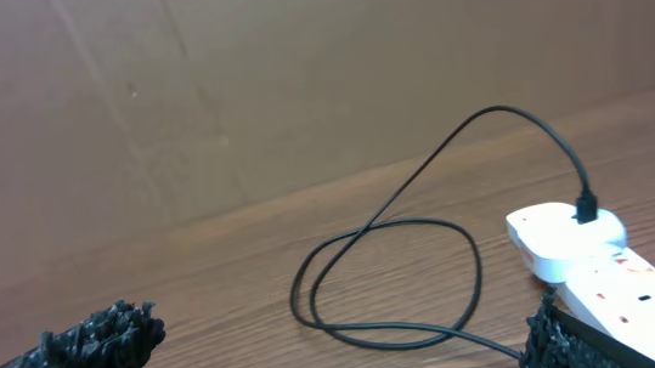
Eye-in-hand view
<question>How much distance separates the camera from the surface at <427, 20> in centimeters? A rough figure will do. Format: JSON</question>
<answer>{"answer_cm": 55}</answer>
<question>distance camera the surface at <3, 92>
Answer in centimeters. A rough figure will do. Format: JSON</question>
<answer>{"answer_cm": 59}</answer>
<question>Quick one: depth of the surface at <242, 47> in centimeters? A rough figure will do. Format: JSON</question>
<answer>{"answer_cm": 56}</answer>
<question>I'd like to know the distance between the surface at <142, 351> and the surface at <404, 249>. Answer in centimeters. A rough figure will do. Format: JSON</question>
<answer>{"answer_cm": 35}</answer>
